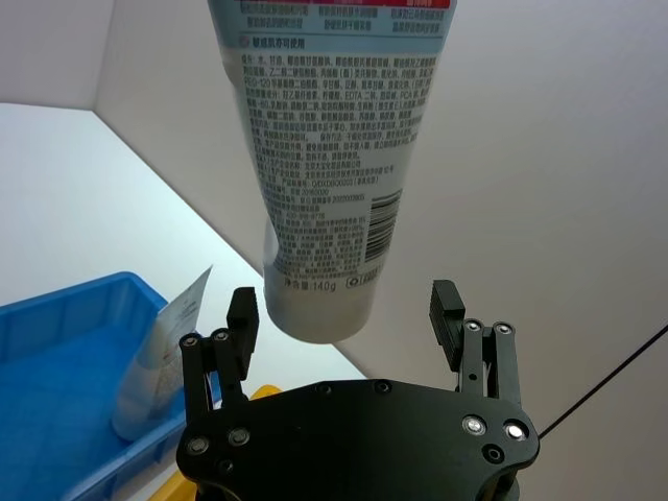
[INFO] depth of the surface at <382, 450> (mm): 104
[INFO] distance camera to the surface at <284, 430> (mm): 109
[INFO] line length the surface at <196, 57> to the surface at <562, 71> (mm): 492
